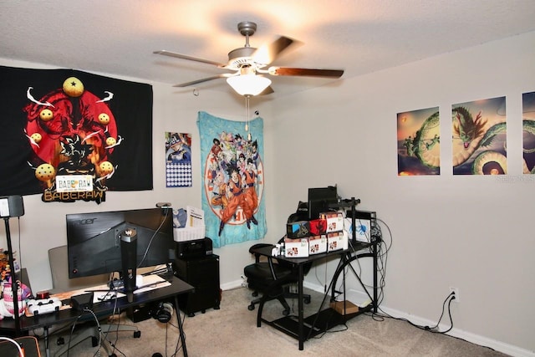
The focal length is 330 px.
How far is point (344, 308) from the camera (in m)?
3.301
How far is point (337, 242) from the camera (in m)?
3.041
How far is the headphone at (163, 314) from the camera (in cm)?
227.0
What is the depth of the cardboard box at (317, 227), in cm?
297.1
